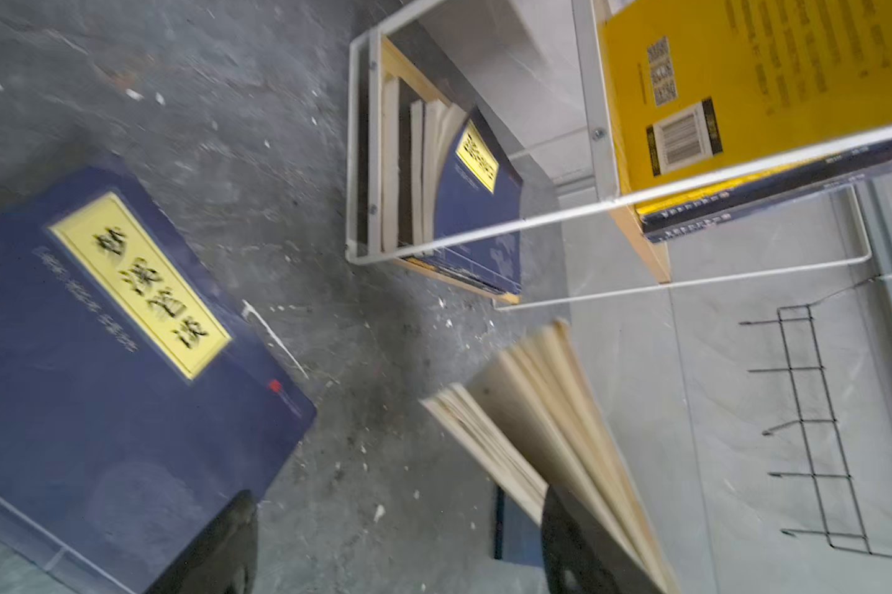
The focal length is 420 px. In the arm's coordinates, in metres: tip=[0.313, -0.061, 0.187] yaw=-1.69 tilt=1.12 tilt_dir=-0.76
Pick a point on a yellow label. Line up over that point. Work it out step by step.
Yellow label: pixel (143, 285)
Going straight down, the gripper lands at: (113, 479)
Gap right in the picture ≈ -0.007 m (as if seen from straight overhead; perspective puts the point's pixel right of the landing spot)
Gap up in the picture ≈ 0.084 m
Picture right, in the arm's axes = (cos(yaw), sin(yaw)) = (cos(-1.69), sin(-1.69)) = (-0.119, -0.993)
Picture up, in the arm's axes = (-sin(yaw), cos(yaw)) = (0.993, -0.119)
Move = gap right · picture right + gap up · picture up = -0.007 · (-0.119, -0.993) + 0.084 · (0.993, -0.119) = (0.084, -0.003) m
Goal = tip + move = (0.313, -0.061) + (0.084, -0.003) = (0.397, -0.064) m
Distance to move = √(0.084² + (-0.003)²) = 0.084 m
Lined up before moving (within 0.02 m)? 0.084 ≥ 0.02, so no
